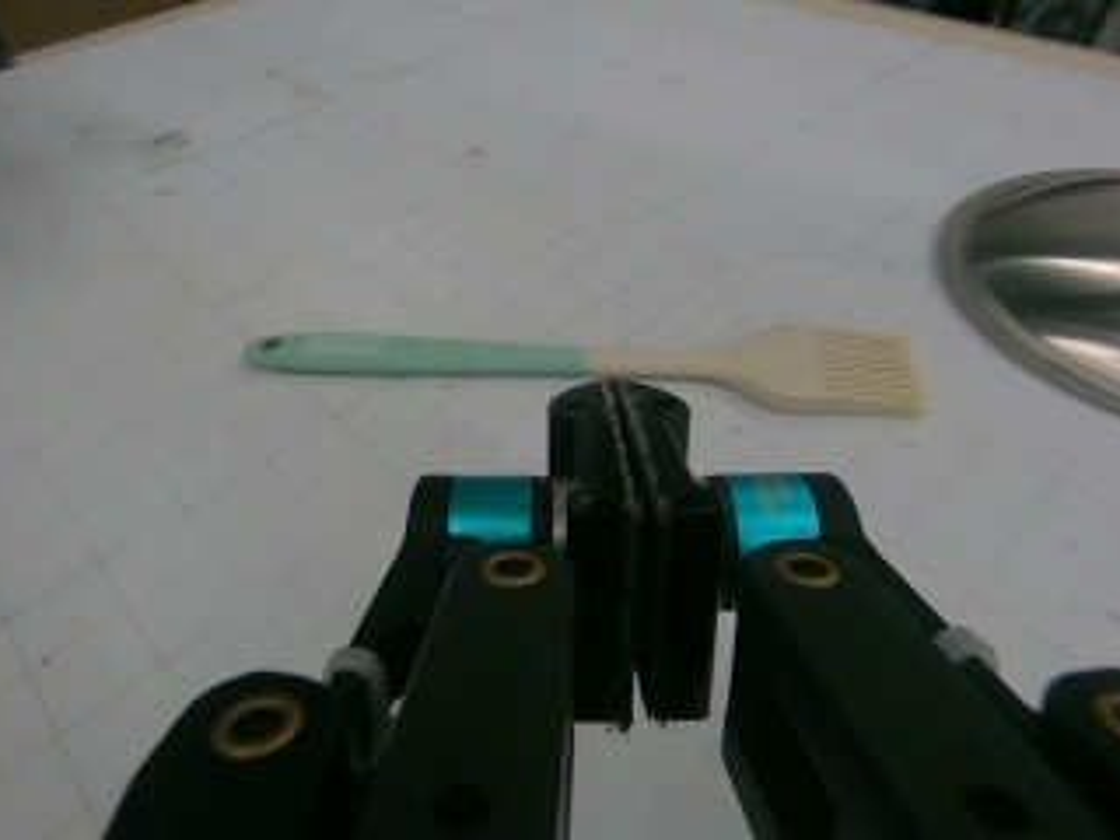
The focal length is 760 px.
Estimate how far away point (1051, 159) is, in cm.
30.4
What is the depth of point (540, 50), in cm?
42.1
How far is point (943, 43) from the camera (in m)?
0.395
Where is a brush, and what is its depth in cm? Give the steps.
Location: (586, 362)
Edge pixels: (288, 371), (918, 371)
Apparent size = 918 - 288 = 630 px
True size ~ 19.0 cm
Depth = focal length * true size / apparent size = 760 * 19.0 / 630 = 22.9 cm
